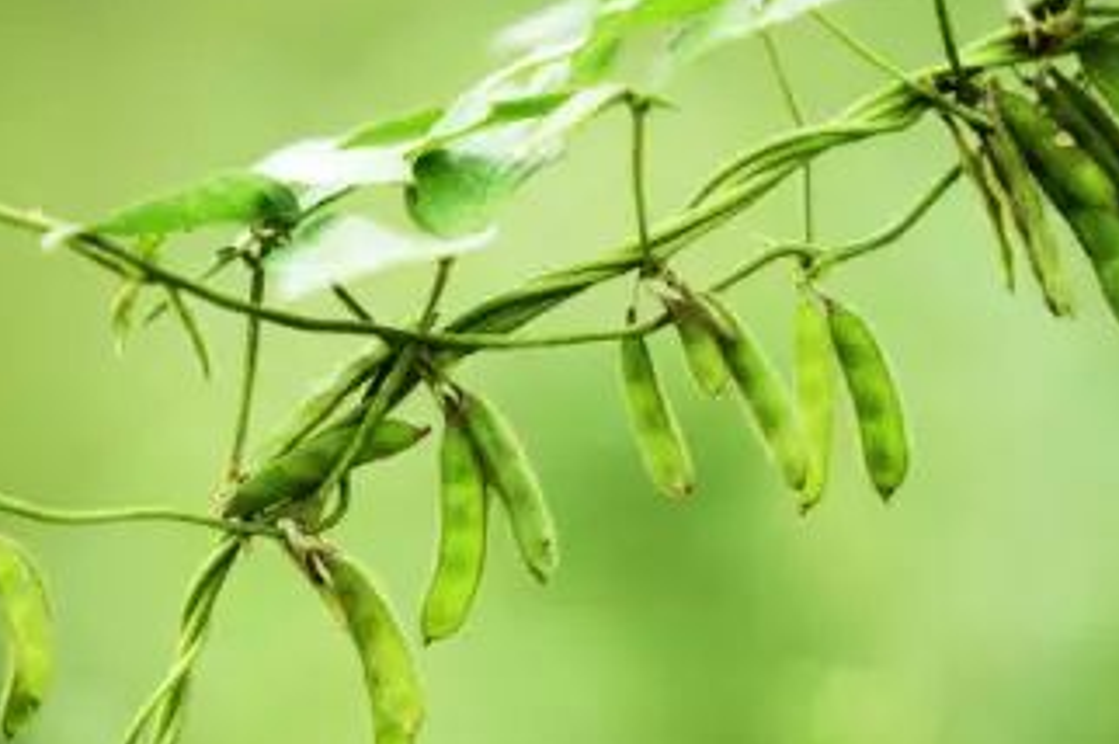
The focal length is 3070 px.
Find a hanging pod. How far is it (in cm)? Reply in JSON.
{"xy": [373, 651], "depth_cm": 56.9}
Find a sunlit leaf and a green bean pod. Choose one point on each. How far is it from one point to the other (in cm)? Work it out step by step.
Sunlit leaf: pixel (356, 252), depth ~ 53.7 cm
Green bean pod: pixel (1089, 213), depth ~ 58.9 cm
Difference across the image ~ 13.5 cm
Depth difference = 58.9 - 53.7 = 5.2 cm
Distance = sqrt(difference across the image**2 + depth difference**2) = sqrt(13.5**2 + 5.2**2) = 14.5 cm
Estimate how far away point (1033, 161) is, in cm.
59.0
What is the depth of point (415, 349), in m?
0.57
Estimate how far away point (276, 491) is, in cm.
56.4
